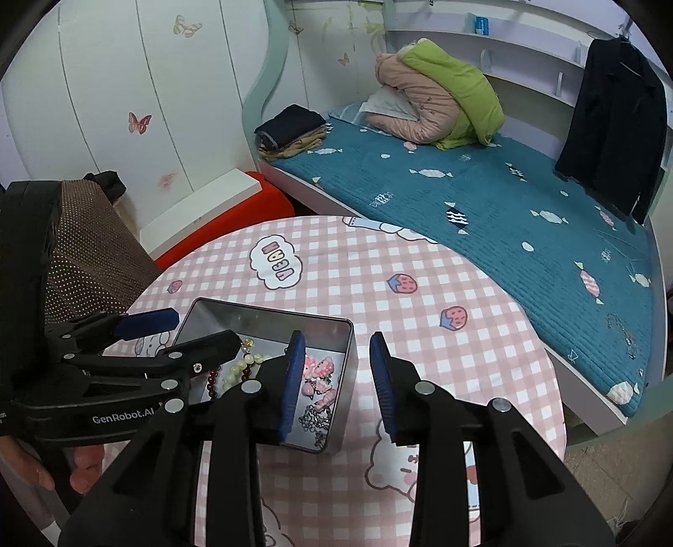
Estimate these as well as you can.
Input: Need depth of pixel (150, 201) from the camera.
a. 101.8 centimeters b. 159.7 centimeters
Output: a
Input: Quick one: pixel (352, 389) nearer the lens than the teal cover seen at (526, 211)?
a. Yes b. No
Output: a
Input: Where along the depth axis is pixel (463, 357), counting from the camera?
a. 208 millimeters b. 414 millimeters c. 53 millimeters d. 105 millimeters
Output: a
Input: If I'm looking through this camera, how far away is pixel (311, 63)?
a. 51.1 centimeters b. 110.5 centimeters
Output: b
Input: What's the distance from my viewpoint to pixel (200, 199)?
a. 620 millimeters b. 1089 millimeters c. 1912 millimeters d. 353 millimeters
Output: b
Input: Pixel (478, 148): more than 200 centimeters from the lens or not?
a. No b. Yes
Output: a
